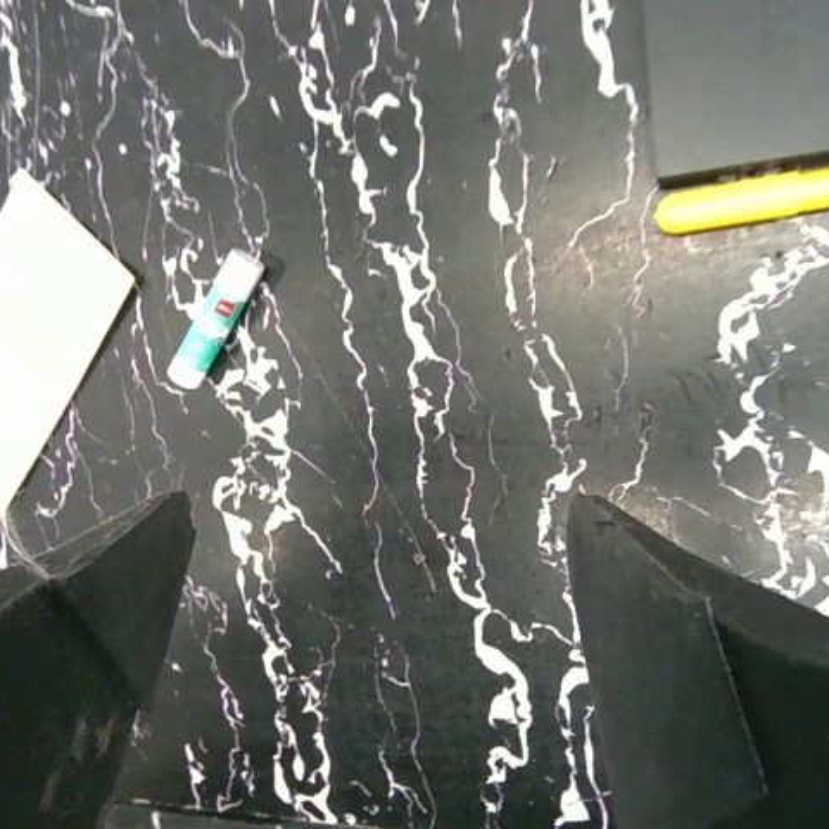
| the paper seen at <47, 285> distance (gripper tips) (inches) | 15.6 |
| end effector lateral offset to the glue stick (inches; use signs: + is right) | -3.2 |
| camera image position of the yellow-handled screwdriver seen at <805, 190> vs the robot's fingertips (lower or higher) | higher |
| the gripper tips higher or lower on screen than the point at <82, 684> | higher |
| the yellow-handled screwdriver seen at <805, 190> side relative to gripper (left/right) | right |
